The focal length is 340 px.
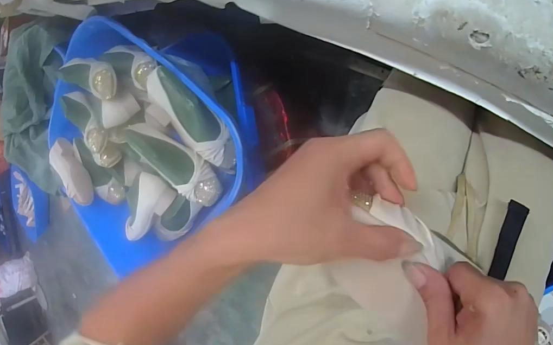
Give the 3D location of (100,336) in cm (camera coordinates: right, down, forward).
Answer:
(-16.9, 15.2, 25.9)

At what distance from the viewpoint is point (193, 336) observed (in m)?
1.456

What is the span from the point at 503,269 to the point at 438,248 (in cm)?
12.3

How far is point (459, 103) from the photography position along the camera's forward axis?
1.159 ft

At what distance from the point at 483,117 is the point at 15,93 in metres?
1.239

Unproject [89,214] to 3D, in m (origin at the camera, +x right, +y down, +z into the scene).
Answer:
(-0.518, 0.100, 0.818)

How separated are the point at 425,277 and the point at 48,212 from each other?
104.27 inches

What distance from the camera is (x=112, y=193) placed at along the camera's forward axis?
0.833m

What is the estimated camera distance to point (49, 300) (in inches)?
102.17

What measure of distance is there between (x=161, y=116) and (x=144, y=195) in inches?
6.93

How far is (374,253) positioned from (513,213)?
178 millimetres

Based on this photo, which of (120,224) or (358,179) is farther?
(120,224)

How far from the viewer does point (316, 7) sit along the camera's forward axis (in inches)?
10.08

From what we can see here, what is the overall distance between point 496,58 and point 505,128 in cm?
16.8

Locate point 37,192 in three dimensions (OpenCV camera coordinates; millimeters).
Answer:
(-1818, 80, 2082)

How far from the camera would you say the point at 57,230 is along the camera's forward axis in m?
2.122

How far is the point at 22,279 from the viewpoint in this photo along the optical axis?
2556 millimetres

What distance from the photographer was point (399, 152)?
0.229 m

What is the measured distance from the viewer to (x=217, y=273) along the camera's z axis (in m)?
0.229
